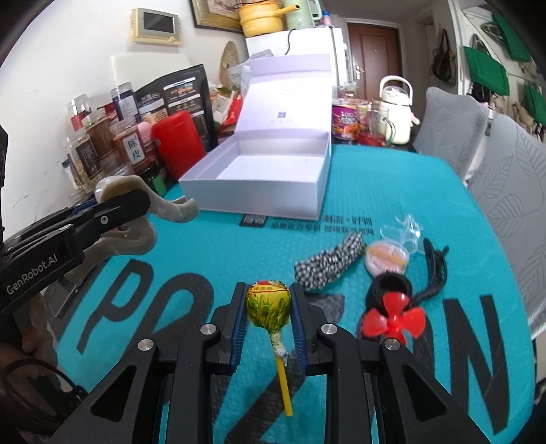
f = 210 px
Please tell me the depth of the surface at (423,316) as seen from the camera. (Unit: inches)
5.0 inches.

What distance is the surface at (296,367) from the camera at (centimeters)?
14.8 centimeters.

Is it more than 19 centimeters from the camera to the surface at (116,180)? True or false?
False.

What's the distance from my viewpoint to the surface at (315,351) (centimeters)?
6.7 centimeters.

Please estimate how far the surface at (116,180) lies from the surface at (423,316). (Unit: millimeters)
246 millimeters.

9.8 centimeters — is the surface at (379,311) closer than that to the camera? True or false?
False.

